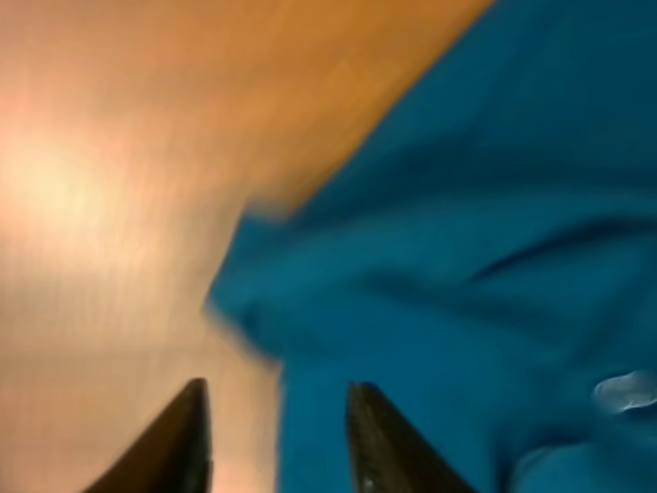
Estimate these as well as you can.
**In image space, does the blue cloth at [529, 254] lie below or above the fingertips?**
above

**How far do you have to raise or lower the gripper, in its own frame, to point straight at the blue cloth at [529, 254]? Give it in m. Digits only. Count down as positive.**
0.025

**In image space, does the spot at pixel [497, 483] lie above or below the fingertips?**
below

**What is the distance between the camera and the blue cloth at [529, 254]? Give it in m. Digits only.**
0.202

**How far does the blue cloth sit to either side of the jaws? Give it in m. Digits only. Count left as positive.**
-0.098

